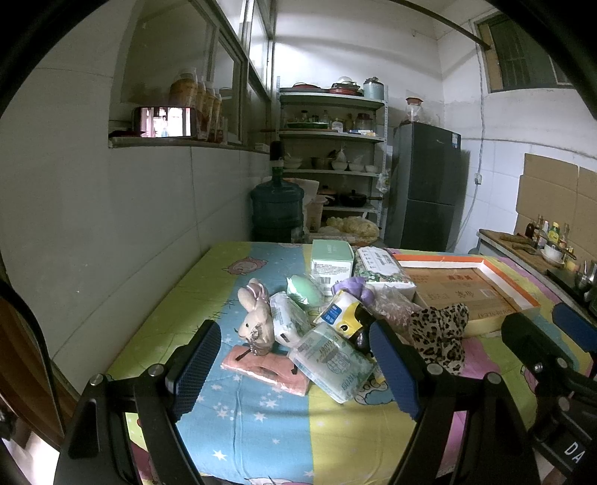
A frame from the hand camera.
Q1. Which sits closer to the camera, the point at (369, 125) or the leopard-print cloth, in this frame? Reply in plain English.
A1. The leopard-print cloth, by the look of it.

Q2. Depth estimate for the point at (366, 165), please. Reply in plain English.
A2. Estimated at 209.5 cm.

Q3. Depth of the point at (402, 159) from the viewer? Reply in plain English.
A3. 183.7 cm or so.

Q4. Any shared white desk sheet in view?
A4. no

